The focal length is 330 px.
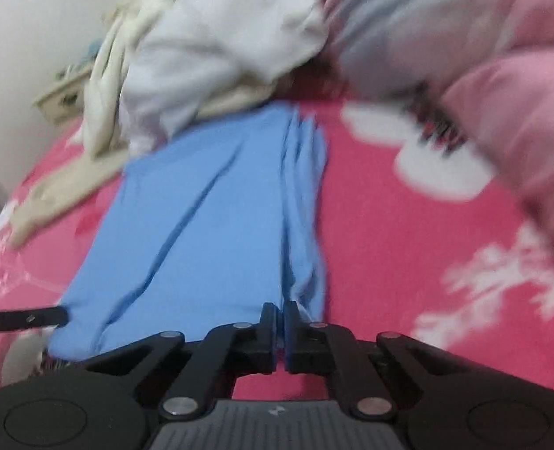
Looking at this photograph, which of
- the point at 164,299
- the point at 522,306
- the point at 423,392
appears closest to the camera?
the point at 423,392

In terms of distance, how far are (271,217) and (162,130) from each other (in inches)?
8.57

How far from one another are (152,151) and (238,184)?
0.183m

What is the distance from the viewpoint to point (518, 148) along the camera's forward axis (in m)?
0.191

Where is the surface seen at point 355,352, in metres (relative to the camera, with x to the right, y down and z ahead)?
(0.020, 0.033, 0.079)

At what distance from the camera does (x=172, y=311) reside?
0.618ft

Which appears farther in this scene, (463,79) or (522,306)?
(463,79)

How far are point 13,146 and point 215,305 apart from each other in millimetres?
1627

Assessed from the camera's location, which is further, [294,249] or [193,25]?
[193,25]

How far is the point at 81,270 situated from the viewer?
0.272 m

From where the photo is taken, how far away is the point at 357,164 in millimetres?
268

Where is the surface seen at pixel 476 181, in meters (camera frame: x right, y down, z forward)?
(0.149, -0.035, 0.212)

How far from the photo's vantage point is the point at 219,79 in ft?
1.086

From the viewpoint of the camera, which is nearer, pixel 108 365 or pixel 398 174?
pixel 108 365

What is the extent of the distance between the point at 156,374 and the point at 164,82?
1.113ft

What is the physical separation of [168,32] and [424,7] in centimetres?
27.2

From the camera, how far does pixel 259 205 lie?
0.241 meters

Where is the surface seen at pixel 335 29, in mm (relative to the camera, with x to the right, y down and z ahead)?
(59, -201, 289)

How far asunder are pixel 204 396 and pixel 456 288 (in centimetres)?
15.8

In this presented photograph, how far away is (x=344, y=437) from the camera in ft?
0.157

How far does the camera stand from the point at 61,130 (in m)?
1.099

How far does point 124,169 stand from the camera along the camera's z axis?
1.249 ft

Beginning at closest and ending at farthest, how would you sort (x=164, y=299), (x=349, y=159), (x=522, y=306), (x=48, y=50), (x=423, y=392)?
(x=423, y=392) → (x=522, y=306) → (x=164, y=299) → (x=349, y=159) → (x=48, y=50)
